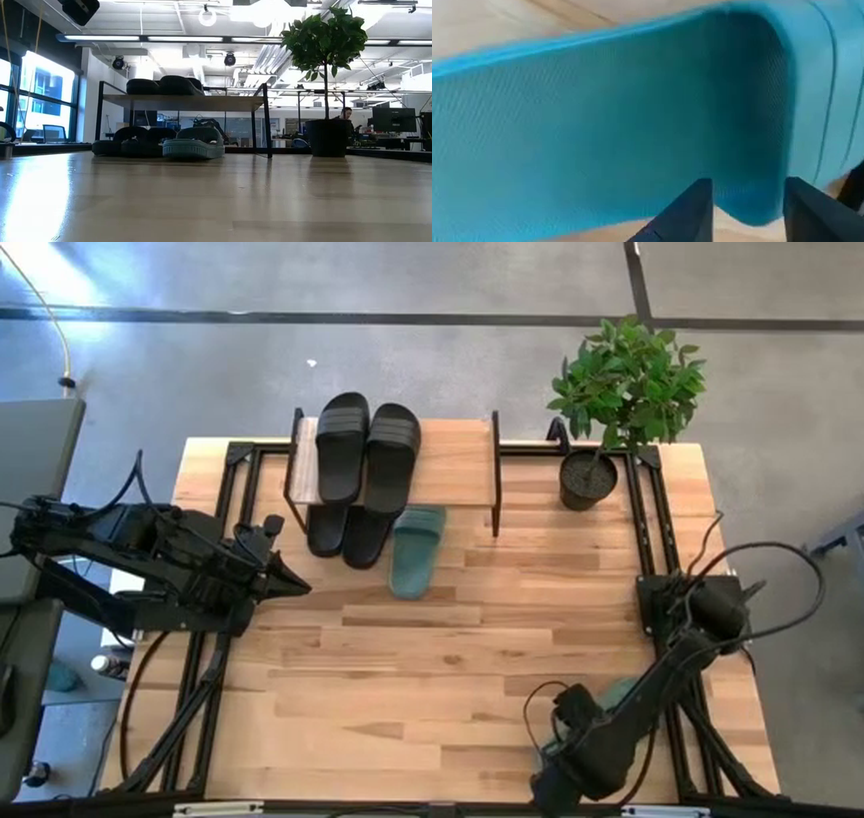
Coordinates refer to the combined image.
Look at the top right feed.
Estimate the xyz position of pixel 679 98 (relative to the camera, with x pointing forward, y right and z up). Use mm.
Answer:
(171, 15, 10)

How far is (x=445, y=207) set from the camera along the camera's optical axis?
167 millimetres

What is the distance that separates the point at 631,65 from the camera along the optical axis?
0.16m

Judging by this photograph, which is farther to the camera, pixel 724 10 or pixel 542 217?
pixel 542 217

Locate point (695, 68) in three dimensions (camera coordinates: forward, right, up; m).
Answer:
(0.166, 0.021, 0.023)

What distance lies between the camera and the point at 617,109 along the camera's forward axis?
0.17 metres

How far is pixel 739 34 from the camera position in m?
0.15

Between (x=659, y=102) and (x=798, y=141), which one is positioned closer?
(x=798, y=141)

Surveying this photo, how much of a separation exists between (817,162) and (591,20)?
11.4 cm

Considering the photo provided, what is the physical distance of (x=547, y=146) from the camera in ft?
0.56

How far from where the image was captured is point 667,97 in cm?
17.1

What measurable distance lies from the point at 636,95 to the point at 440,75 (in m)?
0.07

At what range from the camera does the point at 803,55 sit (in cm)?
12.4

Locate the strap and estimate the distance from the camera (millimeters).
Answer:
(850, 81), 139 millimeters

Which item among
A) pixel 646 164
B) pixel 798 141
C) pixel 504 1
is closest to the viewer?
pixel 798 141

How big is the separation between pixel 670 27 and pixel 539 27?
54 mm

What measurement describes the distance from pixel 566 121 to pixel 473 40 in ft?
0.15

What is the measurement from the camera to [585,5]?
0.553 ft
